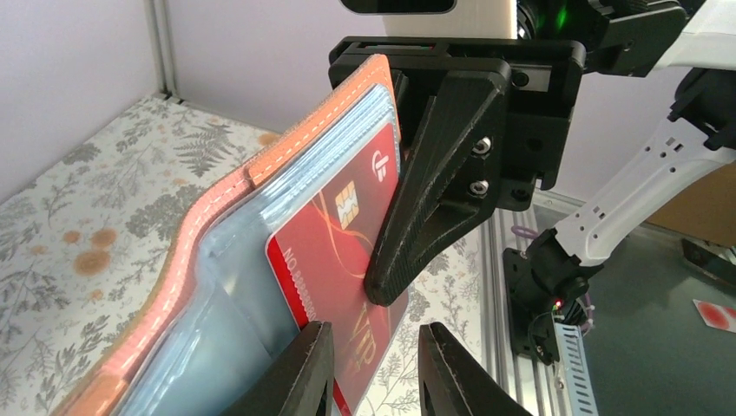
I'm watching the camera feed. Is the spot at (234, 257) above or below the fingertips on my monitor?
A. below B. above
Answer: B
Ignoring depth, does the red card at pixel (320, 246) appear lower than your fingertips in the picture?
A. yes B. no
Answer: B
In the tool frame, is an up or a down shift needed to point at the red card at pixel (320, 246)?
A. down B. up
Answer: B
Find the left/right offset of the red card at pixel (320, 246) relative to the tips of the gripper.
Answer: left 0.014 m
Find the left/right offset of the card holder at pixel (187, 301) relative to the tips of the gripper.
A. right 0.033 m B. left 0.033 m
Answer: B
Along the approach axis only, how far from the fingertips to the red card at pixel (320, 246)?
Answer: 0.006 m
